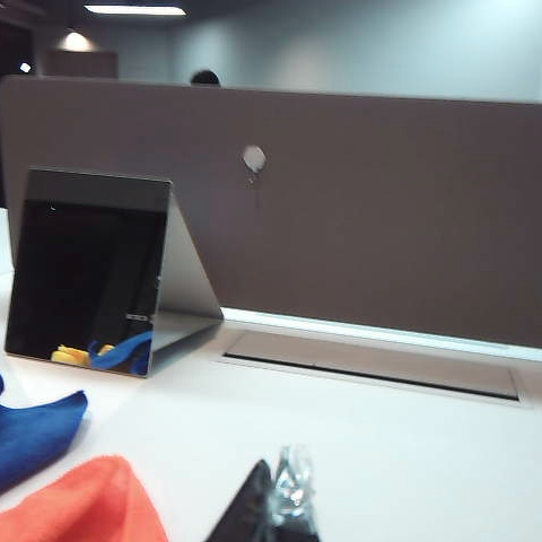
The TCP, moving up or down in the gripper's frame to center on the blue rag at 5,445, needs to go 10.3 inches down.
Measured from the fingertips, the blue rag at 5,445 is 16.7 inches away.
